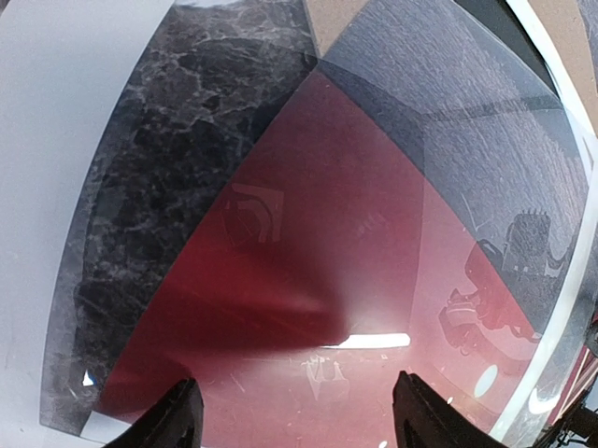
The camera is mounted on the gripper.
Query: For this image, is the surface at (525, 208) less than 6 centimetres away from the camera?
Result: no
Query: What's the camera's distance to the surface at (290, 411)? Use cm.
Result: Somewhere near 10.9 centimetres.
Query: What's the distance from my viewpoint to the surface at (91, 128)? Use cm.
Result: I'd estimate 7.0 centimetres.
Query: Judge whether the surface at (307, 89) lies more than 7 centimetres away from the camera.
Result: yes
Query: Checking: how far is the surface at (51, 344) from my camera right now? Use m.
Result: Somewhere near 0.074 metres.
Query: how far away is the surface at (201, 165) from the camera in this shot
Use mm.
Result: It's 84 millimetres away.
